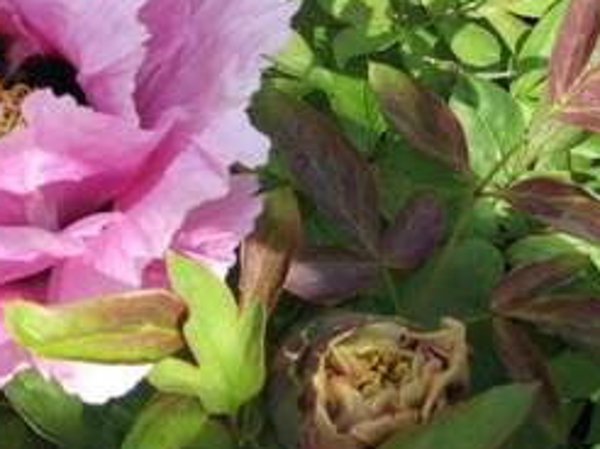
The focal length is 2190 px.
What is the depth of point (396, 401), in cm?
47.5
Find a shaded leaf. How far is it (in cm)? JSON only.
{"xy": [98, 328], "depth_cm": 45.5}
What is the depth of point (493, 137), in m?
0.612
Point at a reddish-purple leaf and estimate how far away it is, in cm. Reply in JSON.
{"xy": [325, 167], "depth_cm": 54.3}
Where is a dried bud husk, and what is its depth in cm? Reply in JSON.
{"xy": [362, 386], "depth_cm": 47.6}
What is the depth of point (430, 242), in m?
0.544
